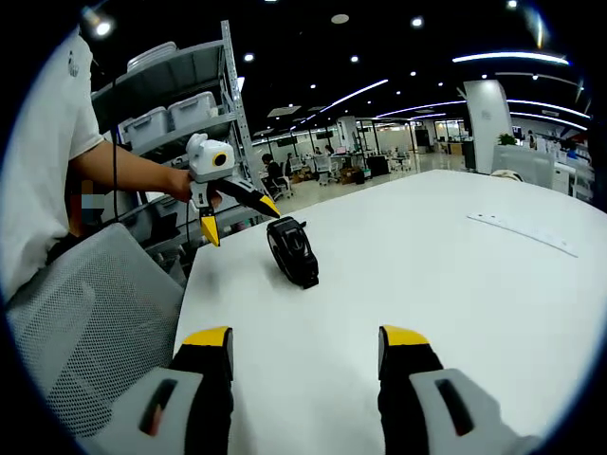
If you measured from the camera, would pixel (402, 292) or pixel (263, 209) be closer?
Pixel (402, 292)
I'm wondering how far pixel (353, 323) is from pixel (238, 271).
241 mm
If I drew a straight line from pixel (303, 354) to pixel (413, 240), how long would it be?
256 mm
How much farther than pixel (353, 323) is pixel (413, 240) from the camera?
120 mm
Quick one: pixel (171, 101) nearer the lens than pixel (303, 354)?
No
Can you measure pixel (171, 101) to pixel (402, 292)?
1946 mm
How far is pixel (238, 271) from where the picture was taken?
353 mm
